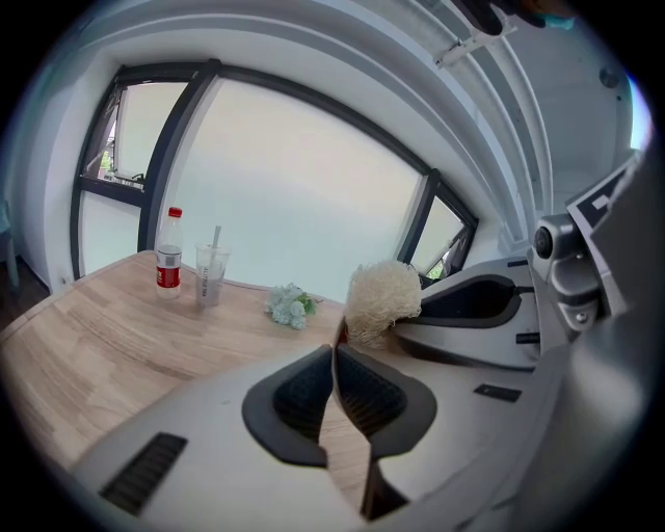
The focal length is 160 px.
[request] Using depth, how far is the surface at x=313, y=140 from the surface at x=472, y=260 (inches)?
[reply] About 71.8 inches.
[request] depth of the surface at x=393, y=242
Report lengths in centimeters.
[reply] Somewhere near 113.5 centimeters.
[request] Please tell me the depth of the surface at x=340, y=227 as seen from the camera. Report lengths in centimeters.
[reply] I'd say 96.2 centimeters.
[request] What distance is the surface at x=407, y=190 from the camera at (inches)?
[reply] 41.1 inches from the camera.
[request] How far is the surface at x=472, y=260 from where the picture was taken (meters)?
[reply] I'd say 1.326 meters.
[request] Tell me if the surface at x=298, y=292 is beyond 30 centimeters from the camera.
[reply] yes
